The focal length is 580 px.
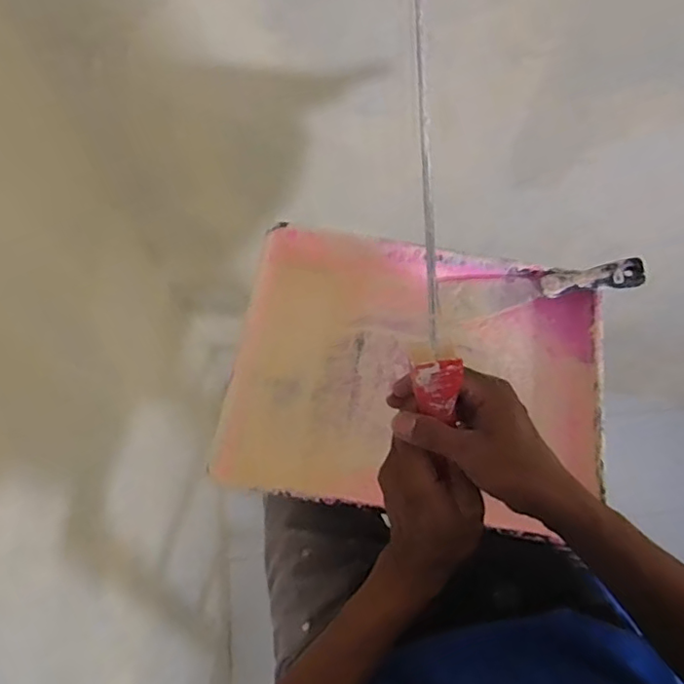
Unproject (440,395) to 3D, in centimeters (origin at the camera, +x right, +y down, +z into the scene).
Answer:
(6.5, 3.5, 37.9)

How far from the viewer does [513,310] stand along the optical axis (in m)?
0.611

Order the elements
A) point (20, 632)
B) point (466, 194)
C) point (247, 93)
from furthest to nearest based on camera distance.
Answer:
point (466, 194), point (247, 93), point (20, 632)

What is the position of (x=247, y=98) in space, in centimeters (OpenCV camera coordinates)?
(-16.6, -42.6, 100.9)

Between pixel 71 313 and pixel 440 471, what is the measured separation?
2.683ft

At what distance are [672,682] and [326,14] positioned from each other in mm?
872

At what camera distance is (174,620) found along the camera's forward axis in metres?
1.600

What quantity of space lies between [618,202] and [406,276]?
753 mm

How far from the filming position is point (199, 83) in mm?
986

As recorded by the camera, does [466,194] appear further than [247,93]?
Yes

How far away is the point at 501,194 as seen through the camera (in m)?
1.147

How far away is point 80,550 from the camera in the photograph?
39.86 inches

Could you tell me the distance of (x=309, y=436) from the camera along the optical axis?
60.0 centimetres

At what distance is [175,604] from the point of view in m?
1.651

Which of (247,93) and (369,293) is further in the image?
(247,93)

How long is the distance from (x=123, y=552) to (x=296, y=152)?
2.915ft

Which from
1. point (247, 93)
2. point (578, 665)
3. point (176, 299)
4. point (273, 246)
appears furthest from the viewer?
point (176, 299)

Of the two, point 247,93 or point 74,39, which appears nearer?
point 74,39

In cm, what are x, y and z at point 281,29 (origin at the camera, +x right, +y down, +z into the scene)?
(-9.2, -47.3, 87.3)

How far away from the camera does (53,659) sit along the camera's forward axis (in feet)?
2.897

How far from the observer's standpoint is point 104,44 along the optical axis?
892mm

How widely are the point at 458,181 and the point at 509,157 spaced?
0.121 metres

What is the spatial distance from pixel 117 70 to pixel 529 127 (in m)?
0.709
